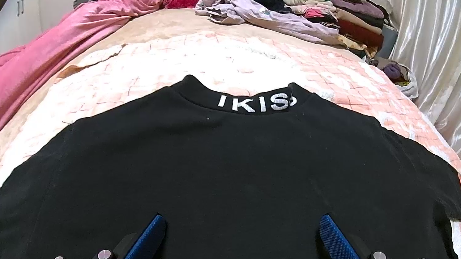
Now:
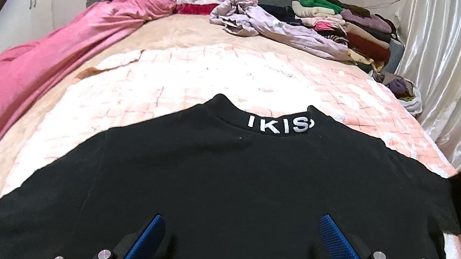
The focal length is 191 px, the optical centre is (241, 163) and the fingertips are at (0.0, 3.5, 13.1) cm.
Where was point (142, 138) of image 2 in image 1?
[107, 125]
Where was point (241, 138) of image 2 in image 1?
[209, 118]
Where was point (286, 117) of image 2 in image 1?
[262, 94]
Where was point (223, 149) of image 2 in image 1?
[191, 130]
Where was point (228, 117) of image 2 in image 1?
[197, 98]
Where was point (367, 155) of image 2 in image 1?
[360, 135]
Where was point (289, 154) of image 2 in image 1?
[268, 133]
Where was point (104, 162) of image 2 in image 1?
[68, 153]
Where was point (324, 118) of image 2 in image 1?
[308, 95]
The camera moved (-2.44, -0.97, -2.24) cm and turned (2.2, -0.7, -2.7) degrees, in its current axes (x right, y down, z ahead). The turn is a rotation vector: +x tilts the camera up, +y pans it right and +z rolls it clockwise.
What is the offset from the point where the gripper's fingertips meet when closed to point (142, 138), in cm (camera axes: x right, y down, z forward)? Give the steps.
Match in image 1: (107, 125)
Lens distortion: too large to triangulate
Depth ≈ 16.0 cm
Right of the camera ≈ -9.2 cm
Down from the camera ≈ -2.4 cm
From the fingertips = (right, down, depth) − fingertips = (-9.2, -2.4, 16.0) − (0.0, 3.5, 13.1) = (-9.2, -5.9, 2.9) cm
Between the fingers? no
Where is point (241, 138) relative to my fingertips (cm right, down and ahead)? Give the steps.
Match in image 1: (209, 118)
Lens distortion: small
Corrected for the turn = (209, 118) rotated by (-2.2, 0.7, 2.7) degrees = (214, 124)
Shift in x = 214 − 241 = -27 px
Pixels from centre = 214 − 241 = -27 px
Depth = (focal length × move right − pixels from centre × move ahead) ÷ shift = (191 × (-2.44) − (-27) × (-2.24)) ÷ (-27) = (-466.04 − 60.48) ÷ (-27) = -526.52 ÷ (-27) = 19.5 cm
Right of the camera = (x − centre x) × depth ÷ focal length = (241 − 241) × 19.5 ÷ 191 = 0.0 cm
Down from the camera = (y − centre y) × depth ÷ focal length = (138 − 163) × 19.5 ÷ 191 = -2.6 cm
From the fingertips = (right, down, depth) − fingertips = (0.0, -2.6, 19.5) − (0.0, 3.5, 13.1) = (0.0, -6.1, 6.4) cm
Between the fingers? no
